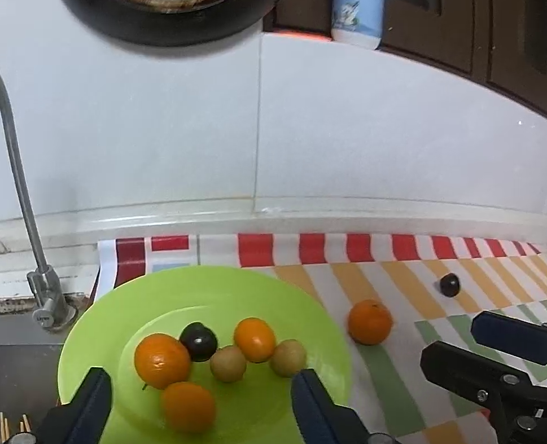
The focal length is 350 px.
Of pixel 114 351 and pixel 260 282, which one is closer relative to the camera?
pixel 114 351

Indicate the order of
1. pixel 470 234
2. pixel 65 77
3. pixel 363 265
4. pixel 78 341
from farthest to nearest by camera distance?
pixel 470 234 → pixel 363 265 → pixel 65 77 → pixel 78 341

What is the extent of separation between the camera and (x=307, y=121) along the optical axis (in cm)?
37.4

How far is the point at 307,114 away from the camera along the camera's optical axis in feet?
1.216

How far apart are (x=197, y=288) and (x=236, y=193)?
4.93 inches

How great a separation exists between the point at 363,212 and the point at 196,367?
294 mm

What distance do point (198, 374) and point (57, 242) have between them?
0.233 m

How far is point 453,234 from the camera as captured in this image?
0.488 meters

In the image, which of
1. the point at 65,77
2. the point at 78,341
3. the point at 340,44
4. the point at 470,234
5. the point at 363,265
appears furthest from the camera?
the point at 470,234

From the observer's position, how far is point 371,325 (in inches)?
10.99

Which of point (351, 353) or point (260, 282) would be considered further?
point (260, 282)

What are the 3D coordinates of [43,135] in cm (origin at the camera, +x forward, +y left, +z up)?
(29.5, 22.9, 10.2)

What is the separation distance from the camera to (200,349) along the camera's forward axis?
237 millimetres

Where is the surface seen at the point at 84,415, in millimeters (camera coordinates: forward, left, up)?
(72, 49, -51)

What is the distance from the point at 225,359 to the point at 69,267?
234 mm

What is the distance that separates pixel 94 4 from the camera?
23.7 centimetres

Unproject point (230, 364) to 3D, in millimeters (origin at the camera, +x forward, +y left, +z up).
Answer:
(223, 28, -98)

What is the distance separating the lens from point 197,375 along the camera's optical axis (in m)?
0.233

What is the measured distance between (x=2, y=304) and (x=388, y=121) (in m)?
0.493

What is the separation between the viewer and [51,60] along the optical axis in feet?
0.868

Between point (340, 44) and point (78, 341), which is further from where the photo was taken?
point (340, 44)

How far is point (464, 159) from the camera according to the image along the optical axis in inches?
17.98

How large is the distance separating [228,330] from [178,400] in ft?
0.317
